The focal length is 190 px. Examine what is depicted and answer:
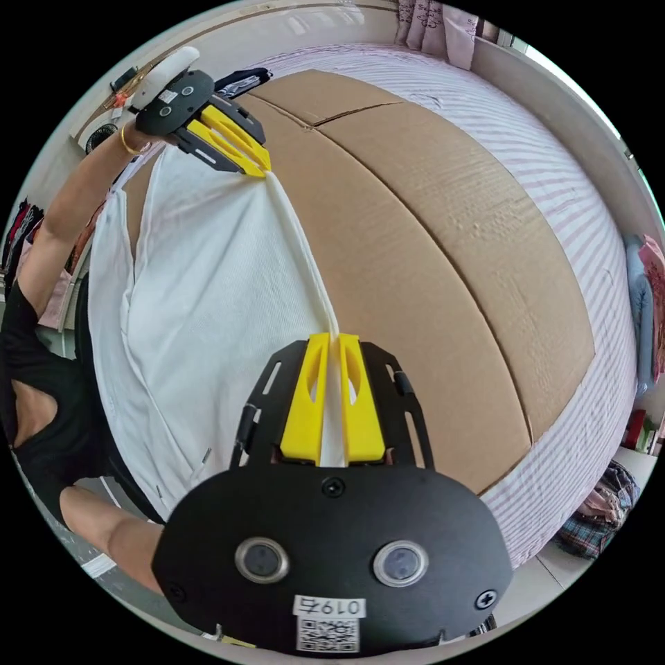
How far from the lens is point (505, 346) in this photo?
0.154 metres

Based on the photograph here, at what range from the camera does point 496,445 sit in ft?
0.502

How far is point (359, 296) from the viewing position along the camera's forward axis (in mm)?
171

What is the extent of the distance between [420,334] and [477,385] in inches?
2.98

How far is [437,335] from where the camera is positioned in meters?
0.160

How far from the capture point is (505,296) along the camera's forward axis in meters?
0.151

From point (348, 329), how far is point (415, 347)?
62 mm

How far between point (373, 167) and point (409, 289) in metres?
0.154

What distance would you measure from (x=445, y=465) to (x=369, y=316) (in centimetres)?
16.9

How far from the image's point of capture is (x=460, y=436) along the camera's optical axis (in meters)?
0.156

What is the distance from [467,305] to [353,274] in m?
0.107

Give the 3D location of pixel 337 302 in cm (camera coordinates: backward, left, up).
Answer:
(-17.5, -0.3, 3.6)

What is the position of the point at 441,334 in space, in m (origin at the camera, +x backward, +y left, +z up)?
(-0.158, -0.096, 0.007)

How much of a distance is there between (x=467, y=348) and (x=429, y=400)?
5.9cm

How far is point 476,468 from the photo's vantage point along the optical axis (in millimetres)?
153

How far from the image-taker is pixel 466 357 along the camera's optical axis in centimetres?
15.3

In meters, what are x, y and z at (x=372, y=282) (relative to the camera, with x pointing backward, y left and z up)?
(-0.167, -0.035, 0.053)

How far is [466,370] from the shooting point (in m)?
0.154
